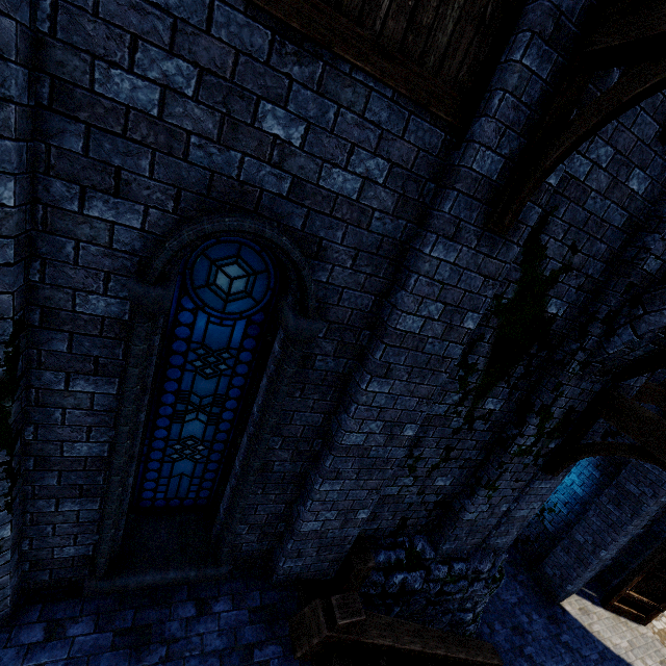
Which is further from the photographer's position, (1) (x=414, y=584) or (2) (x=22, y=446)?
(1) (x=414, y=584)

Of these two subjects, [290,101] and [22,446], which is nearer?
[290,101]

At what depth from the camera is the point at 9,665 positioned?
10.6 ft

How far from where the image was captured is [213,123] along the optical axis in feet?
7.51

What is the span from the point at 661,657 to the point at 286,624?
40.4 ft

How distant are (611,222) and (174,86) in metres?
4.57

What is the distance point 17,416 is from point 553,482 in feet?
24.4

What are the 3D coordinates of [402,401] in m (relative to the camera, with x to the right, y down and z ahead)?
(0.78, 0.76, 3.73)

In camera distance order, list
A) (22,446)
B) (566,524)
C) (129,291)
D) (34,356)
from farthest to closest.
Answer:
1. (566,524)
2. (22,446)
3. (34,356)
4. (129,291)

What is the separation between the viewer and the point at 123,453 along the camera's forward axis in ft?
9.72

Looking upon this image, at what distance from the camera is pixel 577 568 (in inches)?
364

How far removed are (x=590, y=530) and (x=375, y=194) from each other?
11299mm

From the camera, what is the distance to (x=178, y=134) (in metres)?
2.26

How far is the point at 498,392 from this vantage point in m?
4.69

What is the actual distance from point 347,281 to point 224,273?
1.19 meters

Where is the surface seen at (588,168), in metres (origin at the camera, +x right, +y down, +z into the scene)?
(2.61, -1.68, 3.40)

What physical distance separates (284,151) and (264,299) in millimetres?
1438

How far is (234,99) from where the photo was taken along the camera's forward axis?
2.26 meters

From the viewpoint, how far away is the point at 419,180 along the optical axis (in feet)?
9.58

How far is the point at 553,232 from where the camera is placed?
3650mm

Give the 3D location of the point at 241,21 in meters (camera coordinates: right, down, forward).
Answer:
(-0.57, -1.96, 2.09)

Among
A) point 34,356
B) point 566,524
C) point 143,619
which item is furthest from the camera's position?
point 566,524

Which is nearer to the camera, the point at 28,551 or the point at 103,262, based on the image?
the point at 103,262
